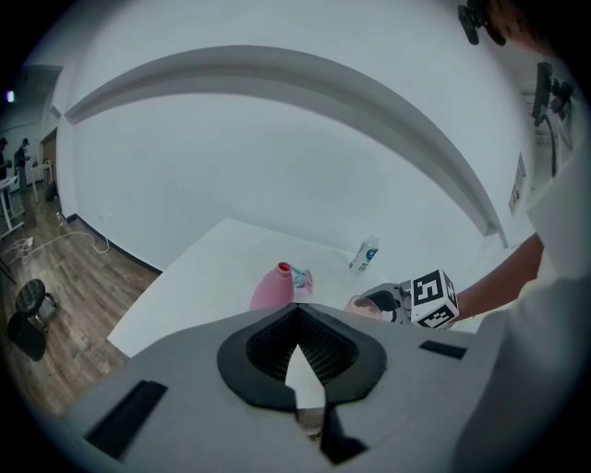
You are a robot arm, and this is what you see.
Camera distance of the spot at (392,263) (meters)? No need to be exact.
0.80 meters.
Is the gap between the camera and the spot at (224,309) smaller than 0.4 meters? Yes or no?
Yes.
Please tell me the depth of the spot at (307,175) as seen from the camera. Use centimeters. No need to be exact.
61 centimeters.
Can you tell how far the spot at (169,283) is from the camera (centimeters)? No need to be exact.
26 centimeters.
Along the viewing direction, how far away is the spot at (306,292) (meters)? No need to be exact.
0.39 meters.
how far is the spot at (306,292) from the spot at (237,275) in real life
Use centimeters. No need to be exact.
20 centimeters.
